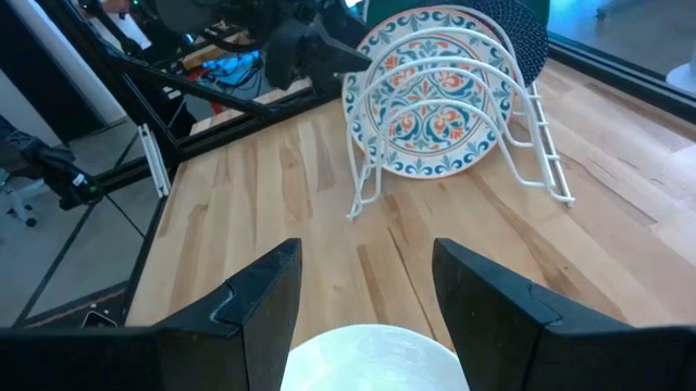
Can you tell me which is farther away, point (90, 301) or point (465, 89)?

point (90, 301)

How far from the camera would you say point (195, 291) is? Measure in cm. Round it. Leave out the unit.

46

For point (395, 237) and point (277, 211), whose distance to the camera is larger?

point (277, 211)

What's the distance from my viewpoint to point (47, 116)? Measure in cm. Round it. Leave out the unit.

369

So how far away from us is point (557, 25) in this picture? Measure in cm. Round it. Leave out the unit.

240

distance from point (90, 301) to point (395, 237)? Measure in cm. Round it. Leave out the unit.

218

